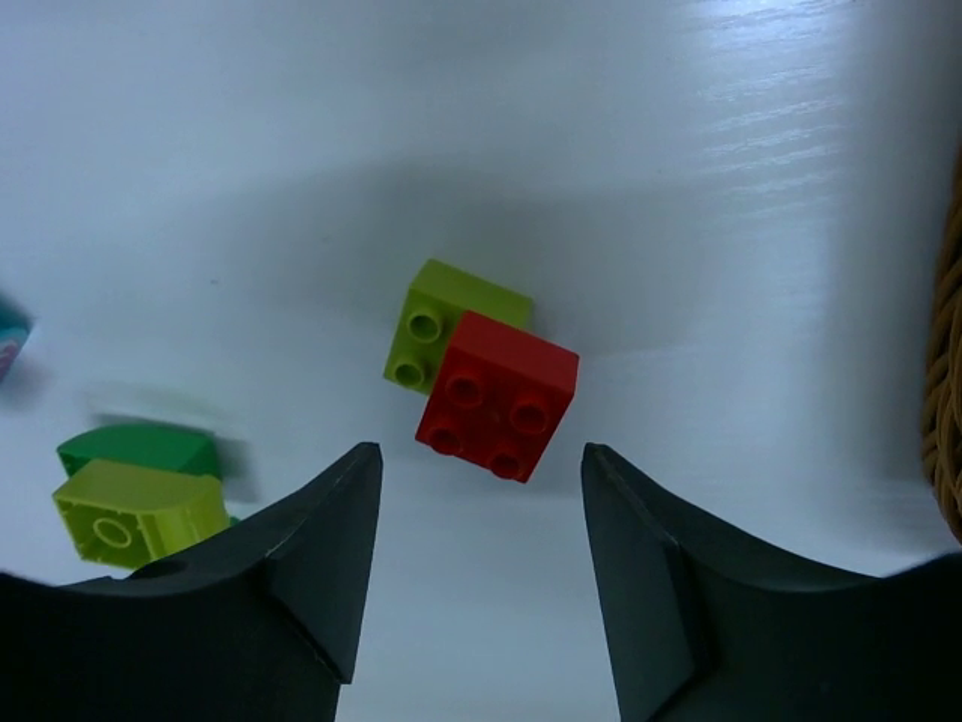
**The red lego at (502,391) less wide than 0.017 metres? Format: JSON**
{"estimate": false}

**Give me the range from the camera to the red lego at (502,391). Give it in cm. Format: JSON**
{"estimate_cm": 13.9}

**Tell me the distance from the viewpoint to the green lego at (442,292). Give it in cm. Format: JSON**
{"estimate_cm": 15.4}

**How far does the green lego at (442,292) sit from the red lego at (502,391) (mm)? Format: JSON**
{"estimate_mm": 33}

